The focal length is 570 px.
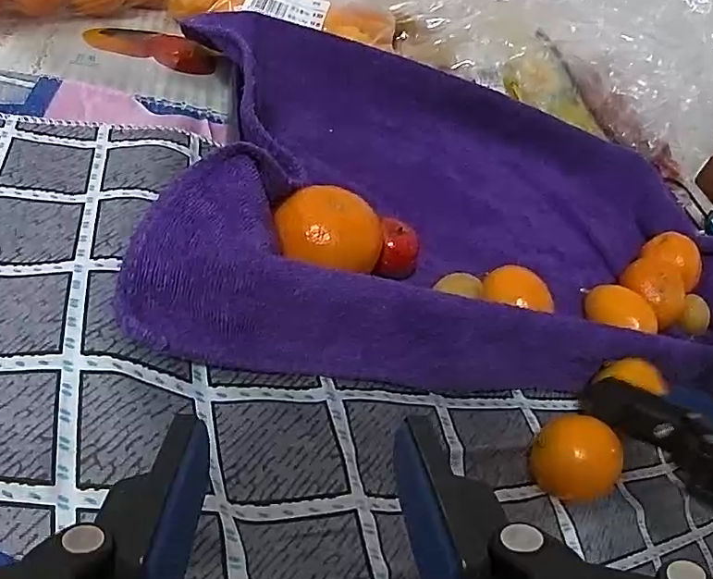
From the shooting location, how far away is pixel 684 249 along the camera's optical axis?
0.314 meters

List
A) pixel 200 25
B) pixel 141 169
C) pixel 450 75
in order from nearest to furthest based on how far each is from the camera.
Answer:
pixel 141 169 < pixel 200 25 < pixel 450 75

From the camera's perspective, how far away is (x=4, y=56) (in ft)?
0.770

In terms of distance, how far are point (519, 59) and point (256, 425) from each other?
353mm

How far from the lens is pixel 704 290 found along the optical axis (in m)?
0.334

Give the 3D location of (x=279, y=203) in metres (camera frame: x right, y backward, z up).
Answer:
(-0.027, -0.202, 0.031)

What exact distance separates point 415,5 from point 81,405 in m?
0.358

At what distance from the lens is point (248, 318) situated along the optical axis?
0.543ft

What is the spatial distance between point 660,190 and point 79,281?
0.407 meters

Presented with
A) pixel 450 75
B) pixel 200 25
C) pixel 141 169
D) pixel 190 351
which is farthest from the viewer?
pixel 450 75

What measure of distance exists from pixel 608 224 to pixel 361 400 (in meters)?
0.277

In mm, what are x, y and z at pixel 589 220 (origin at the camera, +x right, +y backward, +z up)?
(159, -362, 46)

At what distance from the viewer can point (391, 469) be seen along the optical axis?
0.573 feet

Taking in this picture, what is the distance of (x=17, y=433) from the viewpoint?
124 millimetres

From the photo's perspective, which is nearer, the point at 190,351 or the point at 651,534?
the point at 190,351

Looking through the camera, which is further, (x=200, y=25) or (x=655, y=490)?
(x=200, y=25)

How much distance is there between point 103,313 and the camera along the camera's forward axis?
158 mm

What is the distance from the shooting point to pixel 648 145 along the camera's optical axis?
1.412ft

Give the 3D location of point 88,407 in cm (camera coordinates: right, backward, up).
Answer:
(-7.1, -13.8, -3.2)

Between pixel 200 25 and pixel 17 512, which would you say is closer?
pixel 17 512

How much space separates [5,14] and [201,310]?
0.841 feet

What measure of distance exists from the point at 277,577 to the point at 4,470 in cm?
7.5

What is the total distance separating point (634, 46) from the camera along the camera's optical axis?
387 mm
